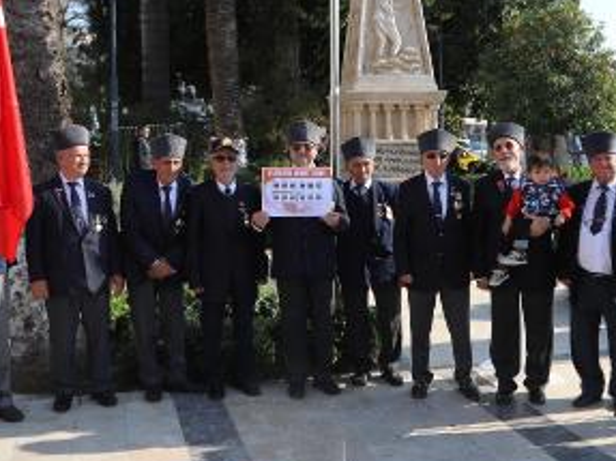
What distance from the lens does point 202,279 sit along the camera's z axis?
7018mm

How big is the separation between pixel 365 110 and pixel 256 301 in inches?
272

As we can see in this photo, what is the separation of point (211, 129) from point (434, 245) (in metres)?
16.5

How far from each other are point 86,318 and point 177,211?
945mm

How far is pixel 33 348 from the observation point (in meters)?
7.54

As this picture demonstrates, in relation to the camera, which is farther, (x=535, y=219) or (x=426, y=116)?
(x=426, y=116)

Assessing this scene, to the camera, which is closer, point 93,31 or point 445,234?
point 445,234

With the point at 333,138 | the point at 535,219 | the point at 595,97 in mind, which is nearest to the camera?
the point at 535,219

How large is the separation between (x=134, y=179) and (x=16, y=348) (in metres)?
1.58

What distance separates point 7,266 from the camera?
6812mm

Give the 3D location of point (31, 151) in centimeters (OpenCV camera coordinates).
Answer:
(-207, -60, 770)

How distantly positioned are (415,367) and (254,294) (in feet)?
4.14

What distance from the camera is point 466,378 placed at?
7.08 metres

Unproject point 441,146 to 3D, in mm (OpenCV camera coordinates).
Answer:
(927, -583, 6863)

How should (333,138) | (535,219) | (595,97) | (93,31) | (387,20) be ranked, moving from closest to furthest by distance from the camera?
(535,219)
(333,138)
(387,20)
(595,97)
(93,31)

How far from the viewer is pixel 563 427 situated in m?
6.30

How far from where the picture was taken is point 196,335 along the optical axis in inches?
301

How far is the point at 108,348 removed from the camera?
7070 mm

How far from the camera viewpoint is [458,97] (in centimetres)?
2598

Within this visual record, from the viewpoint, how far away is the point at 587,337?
6706 millimetres

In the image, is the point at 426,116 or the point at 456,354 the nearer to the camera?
the point at 456,354

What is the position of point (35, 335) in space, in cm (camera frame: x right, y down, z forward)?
(-199, 77, 755)

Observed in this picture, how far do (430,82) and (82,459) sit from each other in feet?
29.7
